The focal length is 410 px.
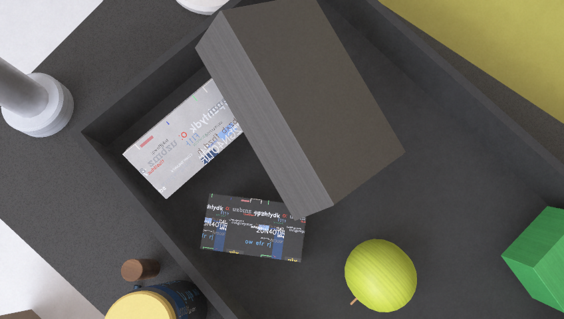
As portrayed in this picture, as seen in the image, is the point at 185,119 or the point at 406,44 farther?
the point at 406,44

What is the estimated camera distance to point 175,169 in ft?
1.592

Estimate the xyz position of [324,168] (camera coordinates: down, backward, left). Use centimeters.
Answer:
(0.8, -38.6, -4.0)

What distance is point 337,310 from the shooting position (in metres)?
0.512

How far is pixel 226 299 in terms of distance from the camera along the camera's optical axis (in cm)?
47.0

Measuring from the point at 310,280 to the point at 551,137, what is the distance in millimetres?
380

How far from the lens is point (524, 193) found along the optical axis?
54.1cm

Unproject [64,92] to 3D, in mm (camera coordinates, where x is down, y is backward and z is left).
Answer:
(-93, -565, 298)

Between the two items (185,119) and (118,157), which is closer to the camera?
(185,119)

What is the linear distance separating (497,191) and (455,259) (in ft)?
0.357

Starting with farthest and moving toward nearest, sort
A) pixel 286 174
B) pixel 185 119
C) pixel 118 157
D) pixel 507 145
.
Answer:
pixel 118 157 → pixel 507 145 → pixel 185 119 → pixel 286 174

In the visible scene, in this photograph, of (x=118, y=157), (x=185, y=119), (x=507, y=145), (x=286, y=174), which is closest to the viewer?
(x=286, y=174)

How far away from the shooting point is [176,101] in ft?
1.909

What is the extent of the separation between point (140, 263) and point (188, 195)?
0.371 feet

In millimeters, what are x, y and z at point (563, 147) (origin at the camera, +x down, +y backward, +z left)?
(-17, -557, -381)

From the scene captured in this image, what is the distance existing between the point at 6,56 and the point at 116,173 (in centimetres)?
112.0

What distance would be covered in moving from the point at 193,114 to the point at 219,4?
0.209 meters

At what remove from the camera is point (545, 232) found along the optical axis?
1.562ft

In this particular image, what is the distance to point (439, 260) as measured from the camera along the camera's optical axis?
1.717ft

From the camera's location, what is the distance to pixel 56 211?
552 millimetres

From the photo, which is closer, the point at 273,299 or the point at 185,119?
the point at 185,119

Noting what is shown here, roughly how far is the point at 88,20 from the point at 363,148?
1.528 feet

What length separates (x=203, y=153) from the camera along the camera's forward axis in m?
0.492
